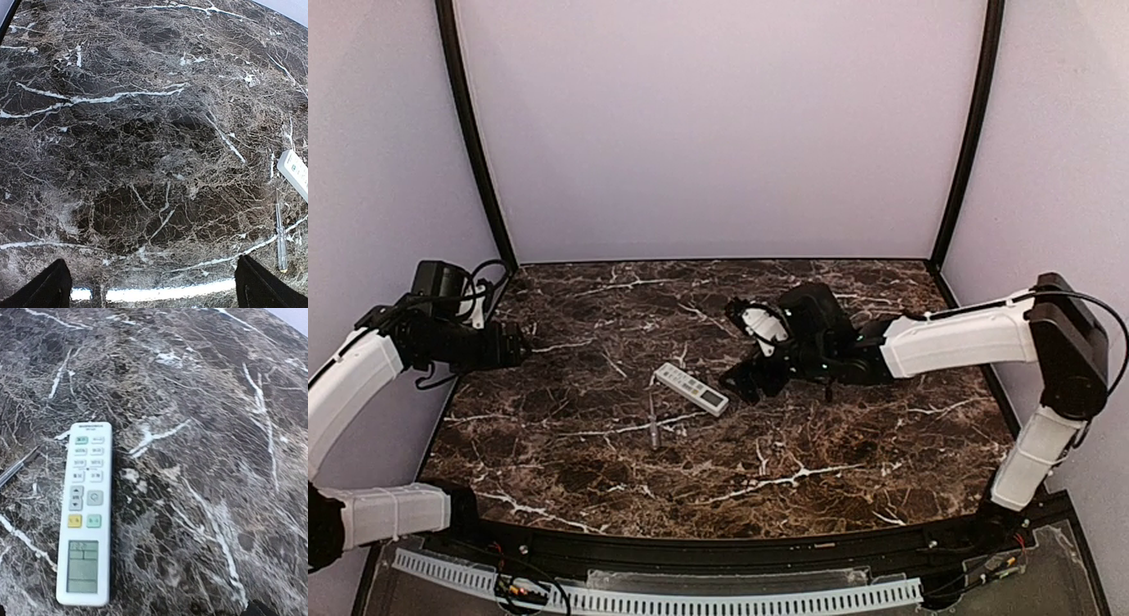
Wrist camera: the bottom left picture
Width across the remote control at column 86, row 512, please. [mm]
~36 millimeters
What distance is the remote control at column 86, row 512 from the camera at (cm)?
~20.2 centimeters
